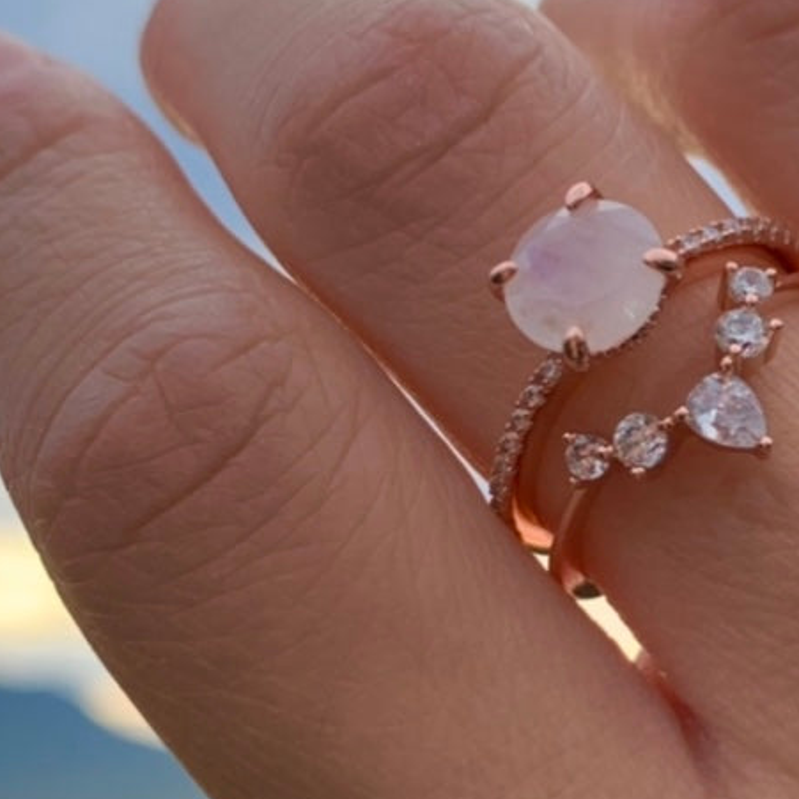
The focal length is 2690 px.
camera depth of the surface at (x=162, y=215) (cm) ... 14.2
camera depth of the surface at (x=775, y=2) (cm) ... 14.8
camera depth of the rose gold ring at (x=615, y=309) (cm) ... 13.4
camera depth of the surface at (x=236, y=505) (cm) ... 13.2
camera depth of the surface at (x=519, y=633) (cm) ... 13.2
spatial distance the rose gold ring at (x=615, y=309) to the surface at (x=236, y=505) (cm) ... 2.1
